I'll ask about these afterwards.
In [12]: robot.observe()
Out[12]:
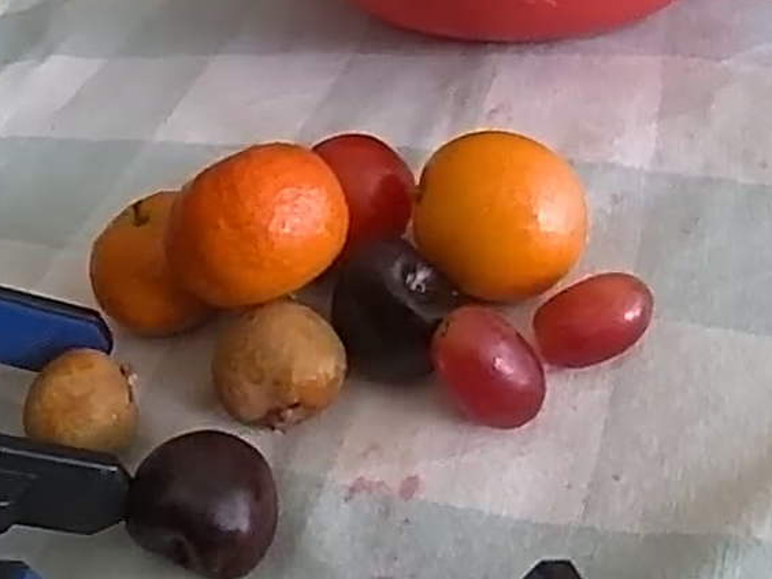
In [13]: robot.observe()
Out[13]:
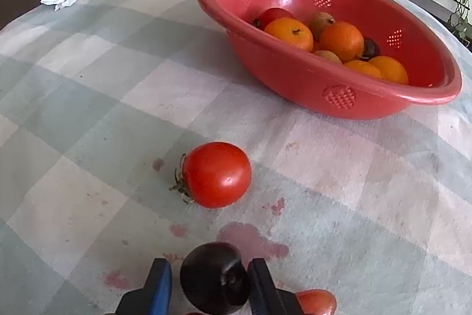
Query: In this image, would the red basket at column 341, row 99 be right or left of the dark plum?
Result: right
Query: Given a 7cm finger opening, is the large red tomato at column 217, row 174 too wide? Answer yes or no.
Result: no
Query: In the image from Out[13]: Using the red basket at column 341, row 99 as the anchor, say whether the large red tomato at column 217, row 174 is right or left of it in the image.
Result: left
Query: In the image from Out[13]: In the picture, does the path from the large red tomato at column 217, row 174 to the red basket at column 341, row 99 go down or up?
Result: up
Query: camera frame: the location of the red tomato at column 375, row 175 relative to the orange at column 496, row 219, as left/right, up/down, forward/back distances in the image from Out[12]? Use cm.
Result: 2.3cm to the left; 1.3cm up; 2.1cm forward
